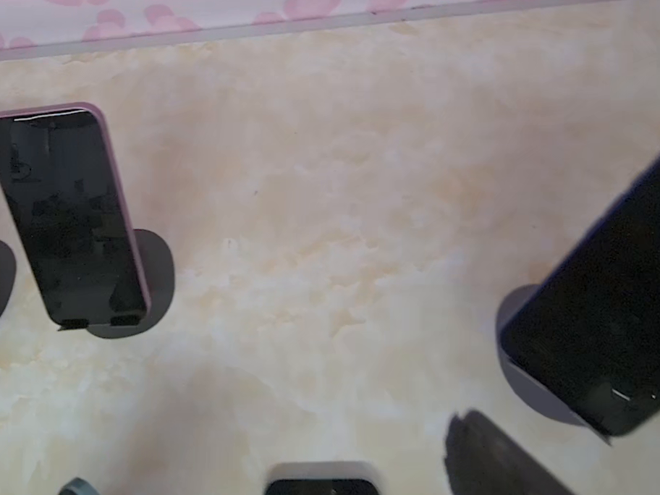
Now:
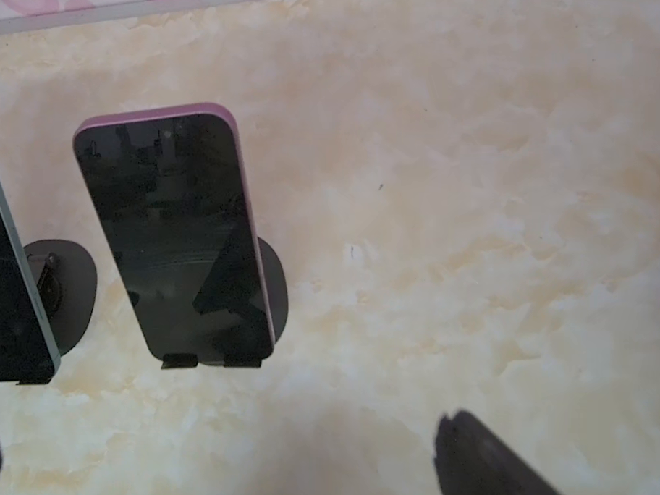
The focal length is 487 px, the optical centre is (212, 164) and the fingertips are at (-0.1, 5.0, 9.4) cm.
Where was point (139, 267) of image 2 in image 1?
[45, 253]
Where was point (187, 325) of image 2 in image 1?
[80, 295]
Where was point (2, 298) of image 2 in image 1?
out of view
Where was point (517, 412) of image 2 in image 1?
[345, 365]
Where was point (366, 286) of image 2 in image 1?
[238, 271]
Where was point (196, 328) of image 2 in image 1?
[89, 301]
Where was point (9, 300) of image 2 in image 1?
out of view
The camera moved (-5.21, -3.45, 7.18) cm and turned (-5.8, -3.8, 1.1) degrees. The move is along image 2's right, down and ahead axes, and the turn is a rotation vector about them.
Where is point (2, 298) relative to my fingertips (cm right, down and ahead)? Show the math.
In image 1: out of view, so can't triangulate
Depth by eye ≈ 28.2 cm
Right of the camera ≈ -12.2 cm
Down from the camera ≈ 7.3 cm
Offset = (right, down, depth) − fingertips = (-12.2, 7.3, 28.2) − (-0.1, 5.0, 9.4) = (-12.1, 2.3, 18.8) cm
Between the fingers? no
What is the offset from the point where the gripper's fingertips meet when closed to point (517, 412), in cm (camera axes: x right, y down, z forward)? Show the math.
In image 1: (345, 365)
Lens distortion: small
With the camera's turn undone = (345, 365) rotated by (5.8, 3.8, -1.1) degrees = (378, 310)
Shift in x = 378 − 517 = -139 px
Pixels from centre = 378 − 212 = 166 px
Depth = (focal length × move right − pixels from centre × move ahead) / shift = (487 × (-5.21) − 166 × 7.18) / (-139) = (-2537.27 − 1191.88) / (-139) = -3729.15 / (-139) = 26.8 cm
Right of the camera ≈ 16.9 cm
Down from the camera ≈ 12.8 cm
Offset = (right, down, depth) − fingertips = (16.9, 12.8, 26.8) − (-0.1, 5.0, 9.4) = (17.0, 7.8, 17.4) cm
Between the fingers? no
